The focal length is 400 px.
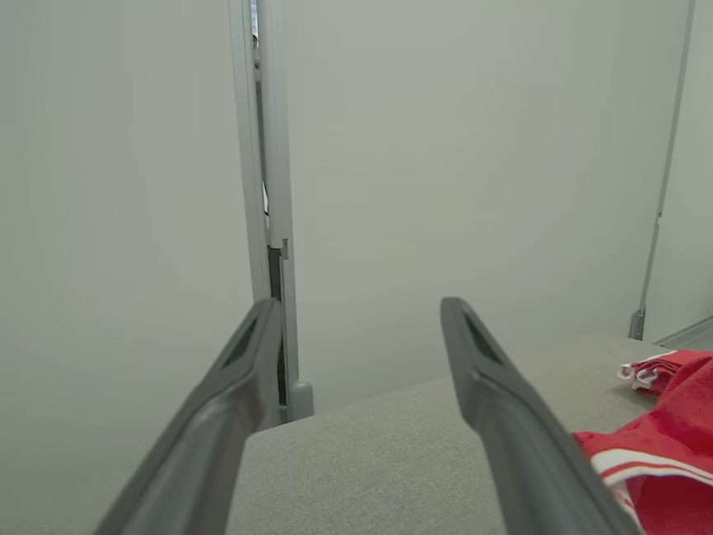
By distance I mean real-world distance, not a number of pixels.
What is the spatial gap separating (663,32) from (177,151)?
1141 millimetres

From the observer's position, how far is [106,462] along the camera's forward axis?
24.52 inches

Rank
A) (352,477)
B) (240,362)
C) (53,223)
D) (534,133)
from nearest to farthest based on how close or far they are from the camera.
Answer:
(240,362), (352,477), (53,223), (534,133)

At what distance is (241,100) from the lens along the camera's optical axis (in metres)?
0.616

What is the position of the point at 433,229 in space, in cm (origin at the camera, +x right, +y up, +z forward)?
(15.2, 7.5, 79.2)

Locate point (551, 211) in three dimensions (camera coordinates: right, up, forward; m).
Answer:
(0.451, 0.130, 0.914)

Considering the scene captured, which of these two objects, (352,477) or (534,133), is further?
(534,133)

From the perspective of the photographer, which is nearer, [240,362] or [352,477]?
[240,362]

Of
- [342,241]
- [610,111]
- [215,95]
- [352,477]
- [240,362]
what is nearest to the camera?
[240,362]

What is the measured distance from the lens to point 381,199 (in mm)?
732

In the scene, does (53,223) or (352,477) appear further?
(53,223)

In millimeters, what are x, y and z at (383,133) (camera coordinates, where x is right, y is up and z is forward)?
(48, 233, 709)

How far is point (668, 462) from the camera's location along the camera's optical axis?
8.38 inches

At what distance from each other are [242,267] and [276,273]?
0.061 metres

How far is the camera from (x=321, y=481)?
0.320m

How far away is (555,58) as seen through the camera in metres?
0.824

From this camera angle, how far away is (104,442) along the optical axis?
0.617 metres

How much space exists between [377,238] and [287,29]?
36.3cm

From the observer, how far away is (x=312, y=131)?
658mm

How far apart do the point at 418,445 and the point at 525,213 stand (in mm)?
675

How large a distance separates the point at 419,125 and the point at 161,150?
427 mm

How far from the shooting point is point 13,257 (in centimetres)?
52.6

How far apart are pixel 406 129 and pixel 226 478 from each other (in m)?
0.723
